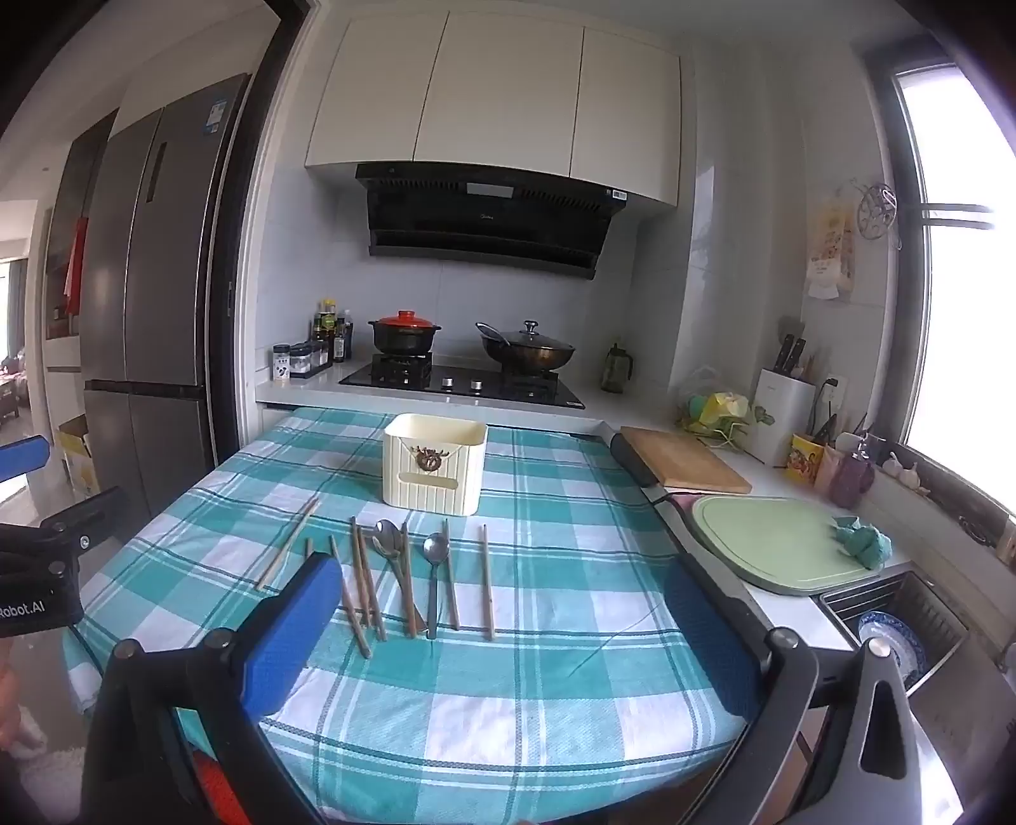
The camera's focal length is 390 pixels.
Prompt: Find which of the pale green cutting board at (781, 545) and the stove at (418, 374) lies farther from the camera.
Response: stove

